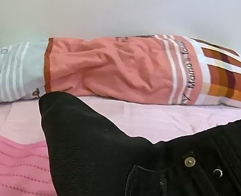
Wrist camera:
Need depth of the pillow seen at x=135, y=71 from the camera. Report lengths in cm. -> Close to 43.8 cm.
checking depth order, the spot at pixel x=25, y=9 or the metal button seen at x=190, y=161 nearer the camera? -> The nearer one is the metal button seen at x=190, y=161.
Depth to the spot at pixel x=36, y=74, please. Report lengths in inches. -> The depth is 14.9 in.
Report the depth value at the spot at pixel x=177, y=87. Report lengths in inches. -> About 17.4 in from the camera.
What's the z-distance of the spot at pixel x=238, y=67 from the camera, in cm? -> Roughly 49.8 cm from the viewpoint.
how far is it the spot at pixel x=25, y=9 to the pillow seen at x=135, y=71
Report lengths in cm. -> About 32.1 cm.
